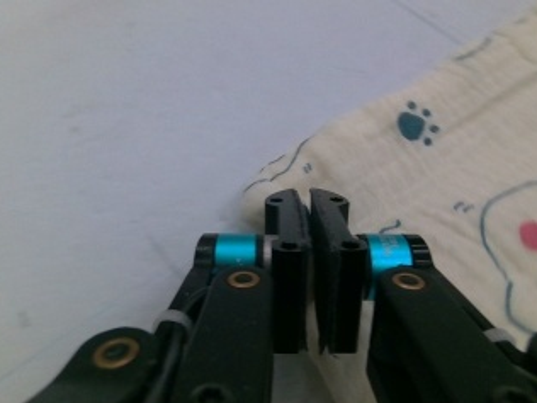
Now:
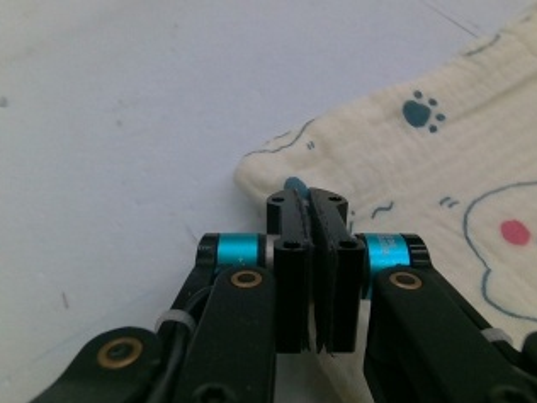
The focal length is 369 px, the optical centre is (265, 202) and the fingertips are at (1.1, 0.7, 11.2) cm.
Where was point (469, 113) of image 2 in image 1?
[463, 122]
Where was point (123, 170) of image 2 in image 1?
[81, 179]
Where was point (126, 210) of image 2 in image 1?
[87, 220]
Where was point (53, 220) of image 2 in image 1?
[9, 234]
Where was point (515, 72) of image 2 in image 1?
[507, 77]
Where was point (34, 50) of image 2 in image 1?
out of view
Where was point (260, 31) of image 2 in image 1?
[229, 33]
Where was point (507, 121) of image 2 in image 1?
[501, 128]
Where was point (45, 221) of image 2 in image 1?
[0, 236]
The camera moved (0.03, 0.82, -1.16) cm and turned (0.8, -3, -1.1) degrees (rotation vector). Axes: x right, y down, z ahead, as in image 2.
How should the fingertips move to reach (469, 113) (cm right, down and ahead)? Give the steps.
In image 1: (463, 122)
Lens distortion: small
Corrected for the turn = (463, 122) rotated by (-0.8, 3, 1.1) degrees = (490, 129)
Parallax in x = 490 - 469 = 21 px
Pixels from centre = 490 - 265 = 225 px
Depth = (focal length · move right - pixels from centre · move ahead) / parallax = (369 · 0.03 - 225 · (-1.16)) / 21 = (11.07 - (-261)) / 21 = 272.07 / 21 = 13.0 cm
Right of the camera = (x - centre x) · depth / focal length = (469 - 265) · 13.0 / 369 = 7.2 cm
Down from the camera = (y - centre y) · depth / focal length = (113 - 202) · 13.0 / 369 = -3.1 cm
Offset = (right, down, depth) - fingertips = (7.2, -3.1, 13.0) - (1.1, 0.7, 11.2) = (6.1, -3.8, 1.8) cm
Would closing now pinch that exact spot? no
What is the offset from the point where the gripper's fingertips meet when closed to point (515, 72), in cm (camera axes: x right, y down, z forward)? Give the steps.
In image 1: (507, 77)
Lens distortion: small
Corrected for the turn = (507, 77) rotated by (-0.8, 3, 1.1) degrees = (537, 83)
Parallax in x = 537 - 515 = 22 px
Pixels from centre = 537 - 265 = 272 px
Depth = (focal length · move right - pixels from centre · move ahead) / parallax = (369 · 0.03 - 272 · (-1.16)) / 22 = (11.07 - (-315.52)) / 22 = 326.59 / 22 = 14.8 cm
Right of the camera = (x - centre x) · depth / focal length = (515 - 265) · 14.8 / 369 = 10.0 cm
Down from the camera = (y - centre y) · depth / focal length = (72 - 202) · 14.8 / 369 = -5.2 cm
Offset = (right, down, depth) - fingertips = (10.0, -5.2, 14.8) - (1.1, 0.7, 11.2) = (8.9, -5.9, 3.6) cm
Would closing now pinch that exact spot? no
